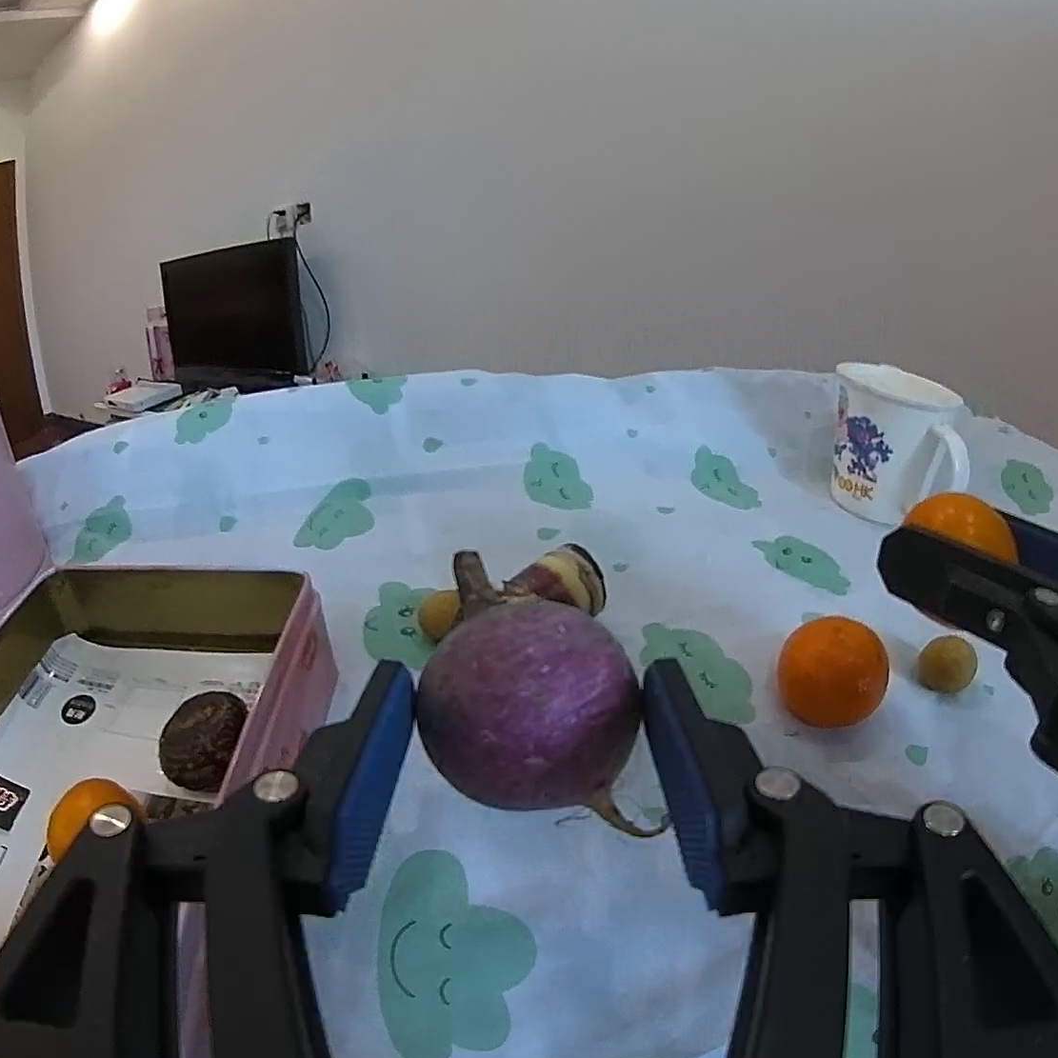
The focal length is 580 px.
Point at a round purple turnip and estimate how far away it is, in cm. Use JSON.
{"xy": [530, 692], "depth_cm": 10.3}
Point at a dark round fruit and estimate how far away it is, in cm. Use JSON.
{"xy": [197, 745], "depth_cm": 16.0}
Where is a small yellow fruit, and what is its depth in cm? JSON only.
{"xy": [948, 663], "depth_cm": 20.3}
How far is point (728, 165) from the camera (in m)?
1.052
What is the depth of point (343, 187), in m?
1.456
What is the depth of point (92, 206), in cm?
199.6
